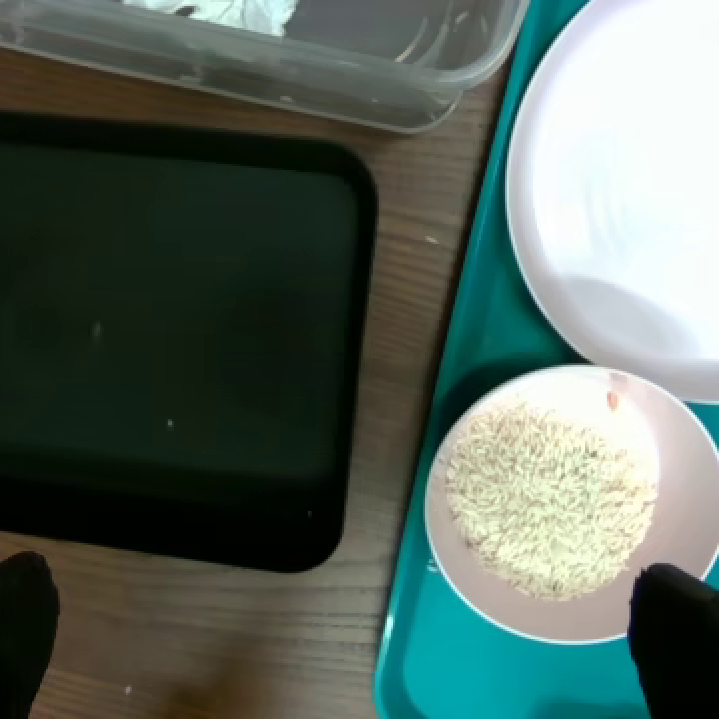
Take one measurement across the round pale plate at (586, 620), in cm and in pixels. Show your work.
Actual size ≈ 12.2 cm
Edge pixels: (454, 587), (694, 415)
Size in pixels = sqrt((694 - 454)^2 + (587 - 415)^2) = 295 px
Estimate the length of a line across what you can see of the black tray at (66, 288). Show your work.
Actual size ≈ 19.3 cm
Edge pixels: (25, 529), (70, 120)
Size in pixels = sqrt((70 - 25)^2 + (529 - 120)^2) = 411 px
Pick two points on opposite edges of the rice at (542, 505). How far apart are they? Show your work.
Actual size ≈ 7.8 cm
Edge pixels: (512, 584), (574, 424)
Size in pixels = sqrt((574 - 512)^2 + (584 - 424)^2) = 172 px
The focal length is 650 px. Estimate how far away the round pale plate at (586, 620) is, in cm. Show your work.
Depth = focal length * actual size / size in pixels = 650 * 12.2 / 295 = 26.9 cm
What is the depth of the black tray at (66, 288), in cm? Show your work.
Depth = focal length * actual size / size in pixels = 650 * 19.3 / 411 = 30.5 cm
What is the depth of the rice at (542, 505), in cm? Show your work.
Depth = focal length * actual size / size in pixels = 650 * 7.8 / 172 = 29.5 cm
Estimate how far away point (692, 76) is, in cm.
26.8
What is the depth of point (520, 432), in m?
0.297
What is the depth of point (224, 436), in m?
0.321
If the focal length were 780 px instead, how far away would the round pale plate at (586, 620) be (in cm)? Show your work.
Depth = focal length * actual size / size in pixels = 780 * 12.2 / 295 = 32.3 cm
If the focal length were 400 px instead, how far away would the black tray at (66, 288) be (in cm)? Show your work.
Depth = focal length * actual size / size in pixels = 400 * 19.3 / 411 = 18.8 cm
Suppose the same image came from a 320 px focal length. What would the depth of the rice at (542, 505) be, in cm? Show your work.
Depth = focal length * actual size / size in pixels = 320 * 7.8 / 172 = 14.5 cm
